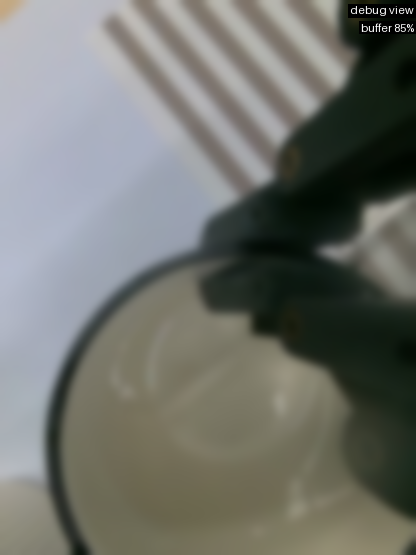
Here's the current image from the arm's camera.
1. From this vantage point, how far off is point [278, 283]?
Roughly 7.6 cm from the viewpoint.
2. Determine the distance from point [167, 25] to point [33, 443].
Approximately 26.8 cm.
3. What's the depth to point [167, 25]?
About 24.1 cm from the camera.
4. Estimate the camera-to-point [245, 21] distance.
That's 23.4 cm.
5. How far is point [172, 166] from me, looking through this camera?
I'd estimate 22.9 cm.
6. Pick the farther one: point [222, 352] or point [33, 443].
Probably point [33, 443].
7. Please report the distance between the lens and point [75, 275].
The depth is 23.0 cm.
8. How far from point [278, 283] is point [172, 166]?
Just about 17.1 cm.
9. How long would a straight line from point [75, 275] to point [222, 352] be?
About 11.3 cm apart.
